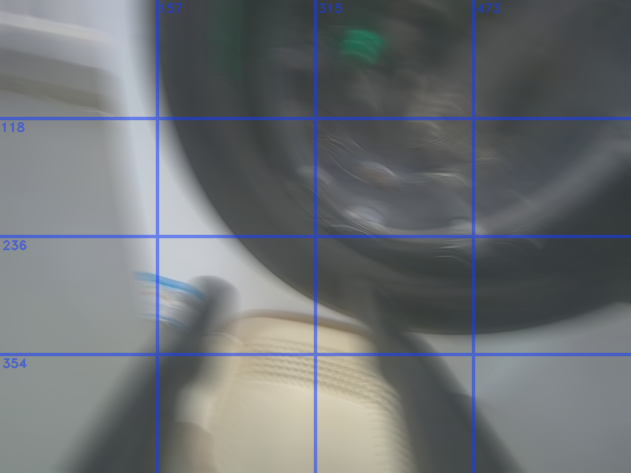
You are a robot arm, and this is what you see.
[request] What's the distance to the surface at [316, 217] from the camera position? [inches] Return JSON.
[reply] {"result_in": 13.4}
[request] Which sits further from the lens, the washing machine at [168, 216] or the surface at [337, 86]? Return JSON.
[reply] {"result": "washing machine at [168, 216]"}
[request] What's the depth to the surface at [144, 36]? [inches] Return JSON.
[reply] {"result_in": 10.1}
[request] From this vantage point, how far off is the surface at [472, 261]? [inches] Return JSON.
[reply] {"result_in": 13.3}
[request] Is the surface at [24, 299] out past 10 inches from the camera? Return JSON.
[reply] {"result": true}
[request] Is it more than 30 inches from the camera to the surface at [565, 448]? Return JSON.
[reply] {"result": false}
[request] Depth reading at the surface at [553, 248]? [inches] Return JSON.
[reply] {"result_in": 12.3}
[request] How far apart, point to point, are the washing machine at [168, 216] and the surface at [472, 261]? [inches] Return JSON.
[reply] {"result_in": 13.7}
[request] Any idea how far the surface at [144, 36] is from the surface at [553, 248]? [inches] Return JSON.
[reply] {"result_in": 16.4}
